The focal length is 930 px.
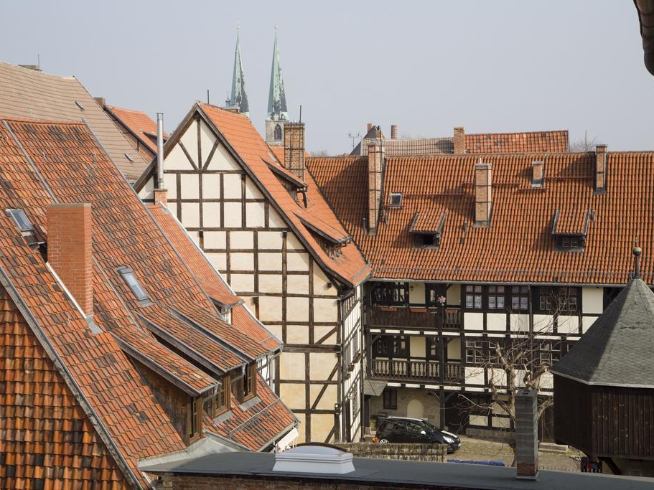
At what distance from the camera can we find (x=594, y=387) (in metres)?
16.2

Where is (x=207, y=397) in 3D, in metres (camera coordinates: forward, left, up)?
(16.22, 2.07, -2.66)

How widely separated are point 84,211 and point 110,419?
329 cm

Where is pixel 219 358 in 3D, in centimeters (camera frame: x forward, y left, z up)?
(1663, 192, -202)

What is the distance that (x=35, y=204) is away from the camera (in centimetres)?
1538

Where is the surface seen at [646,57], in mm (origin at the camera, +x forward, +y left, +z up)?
(6246, -2159, 1271)

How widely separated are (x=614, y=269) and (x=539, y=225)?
3.11 m

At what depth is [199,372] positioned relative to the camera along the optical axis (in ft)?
51.6

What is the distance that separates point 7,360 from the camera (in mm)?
13595

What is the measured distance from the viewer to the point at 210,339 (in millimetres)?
17523

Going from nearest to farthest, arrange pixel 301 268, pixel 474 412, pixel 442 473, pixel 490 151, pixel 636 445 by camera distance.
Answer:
pixel 442 473 → pixel 636 445 → pixel 301 268 → pixel 474 412 → pixel 490 151

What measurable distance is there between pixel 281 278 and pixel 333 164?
29.0 feet

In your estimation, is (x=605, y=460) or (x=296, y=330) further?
(x=296, y=330)

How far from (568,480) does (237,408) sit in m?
7.08

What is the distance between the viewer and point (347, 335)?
2831 cm

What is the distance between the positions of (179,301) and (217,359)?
8.02 ft

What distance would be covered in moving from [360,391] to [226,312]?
37.6ft

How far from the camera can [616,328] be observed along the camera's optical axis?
16961 millimetres

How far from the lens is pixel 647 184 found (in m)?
31.6

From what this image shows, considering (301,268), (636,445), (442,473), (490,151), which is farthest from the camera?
(490,151)

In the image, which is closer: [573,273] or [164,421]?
[164,421]

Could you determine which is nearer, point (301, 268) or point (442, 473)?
point (442, 473)

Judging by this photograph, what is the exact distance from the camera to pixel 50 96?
4124 centimetres
